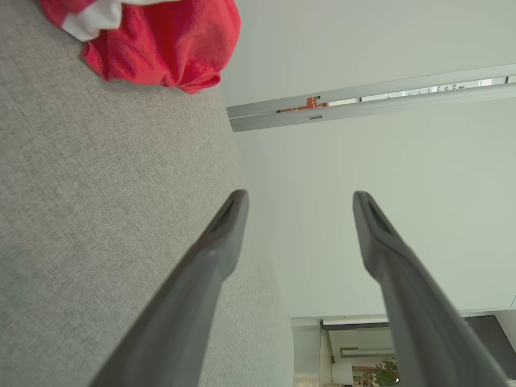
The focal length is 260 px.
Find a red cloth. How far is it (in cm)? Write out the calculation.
Position in the image: (169, 47)
Edge pixels: (85, 47), (234, 47)
Span in the image = 234 − 85 = 149 px
Real span ≈ 9.7 cm
Depth = focal length × real span ÷ span in the image = 260 × 9.7 ÷ 149 = 16.9 cm
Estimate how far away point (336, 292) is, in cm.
110.1
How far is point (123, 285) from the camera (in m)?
0.175
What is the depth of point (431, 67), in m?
0.643
